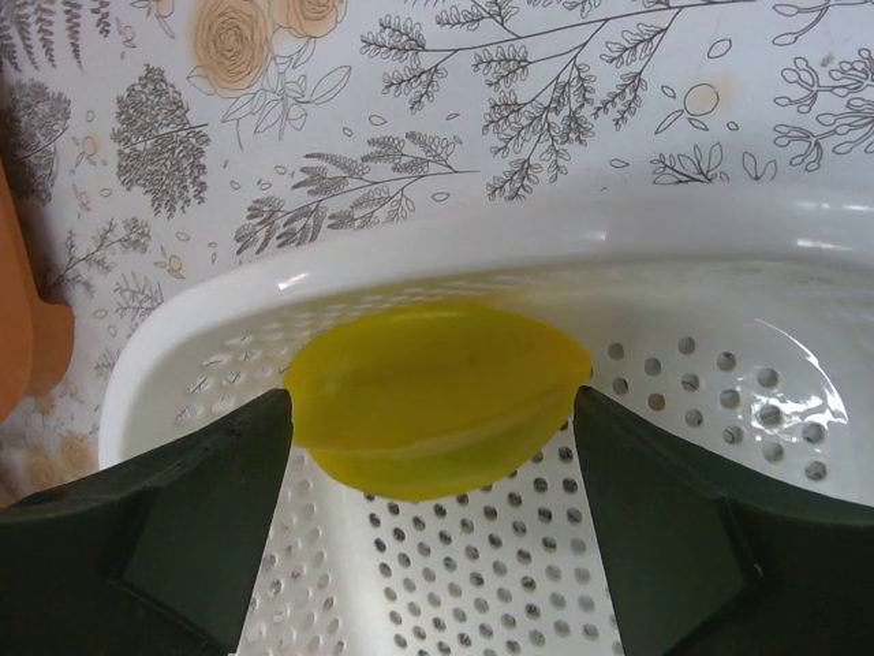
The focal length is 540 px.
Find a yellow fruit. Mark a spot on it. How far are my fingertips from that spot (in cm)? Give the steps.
Where the fingertips would meet: pixel (432, 403), depth ≈ 14.9 cm
Yellow fruit: pixel (424, 402), depth ≈ 15.3 cm
Forward = object depth - fingertip depth = 15.3 - 14.9 = 0.4 cm
Right of the fingertips ≈ -0.2 cm
Down from the fingertips ≈ 0.0 cm
Distance = sqrt(forward^2 + right^2 + down^2) = sqrt(0.4^2 + (-0.2)^2 + 0.0^2) = 0.4 cm
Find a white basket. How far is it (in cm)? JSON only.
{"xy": [720, 304], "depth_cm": 15.7}
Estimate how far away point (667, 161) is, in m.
0.161
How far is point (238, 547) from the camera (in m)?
0.110
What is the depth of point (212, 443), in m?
0.103
